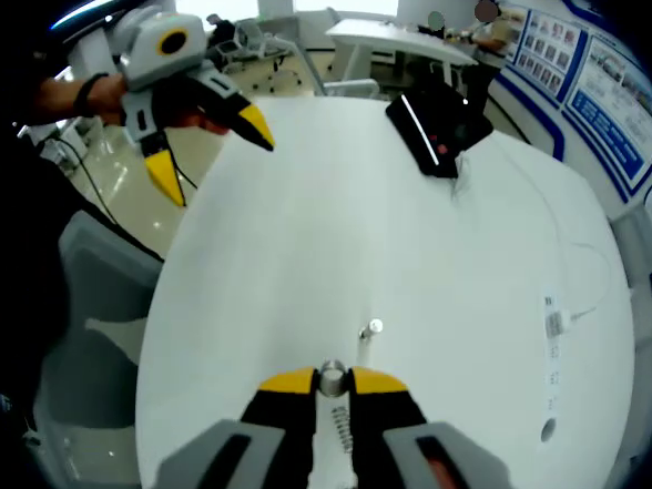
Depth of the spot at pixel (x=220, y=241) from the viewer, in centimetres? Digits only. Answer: 29.3
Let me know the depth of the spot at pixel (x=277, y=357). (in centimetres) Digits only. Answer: 22.0
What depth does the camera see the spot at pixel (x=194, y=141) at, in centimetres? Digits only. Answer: 173.2
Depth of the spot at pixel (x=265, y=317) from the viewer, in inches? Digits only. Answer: 9.5
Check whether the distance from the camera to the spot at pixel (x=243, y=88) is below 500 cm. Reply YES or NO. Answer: YES
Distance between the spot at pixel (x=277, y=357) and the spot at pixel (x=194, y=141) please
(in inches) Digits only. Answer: 85.8
